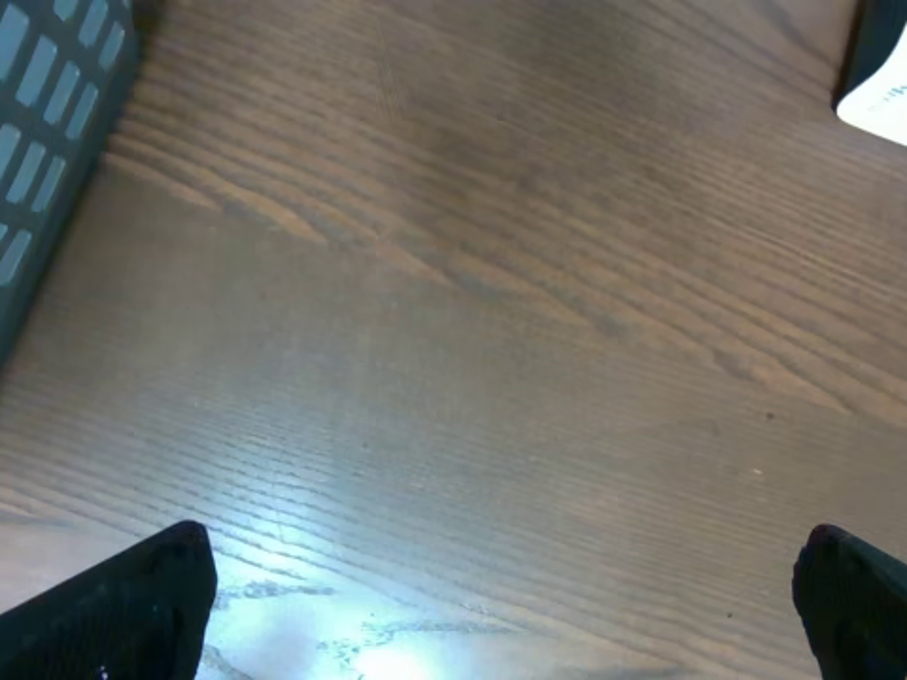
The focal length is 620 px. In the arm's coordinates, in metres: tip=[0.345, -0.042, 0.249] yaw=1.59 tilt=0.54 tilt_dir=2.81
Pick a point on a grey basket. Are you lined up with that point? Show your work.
Grey basket: pixel (12, 68)
Spot straight below the gripper: (409, 421)
Offset right in the picture ≈ -0.148 m
Offset up in the picture ≈ 0.136 m
Picture right, in the arm's axes = (cos(yaw), sin(yaw)) = (cos(1.59), sin(1.59)) = (-0.019, 1.000)
Picture up, in the arm's axes = (-sin(yaw), cos(yaw)) = (-1.000, -0.019)
Move = offset right × picture right + offset up × picture up = -0.148 × (-0.019, 1.000) + 0.136 × (-1.000, -0.019) = (-0.133, -0.151) m
Goal = tip + move = (0.345, -0.042) + (-0.133, -0.151) = (0.212, -0.193) m
Distance to move = √((-0.133)² + (-0.151)²) = 0.201 m
Lined up (within 0.02 m)? 0.201 ≥ 0.02, so no
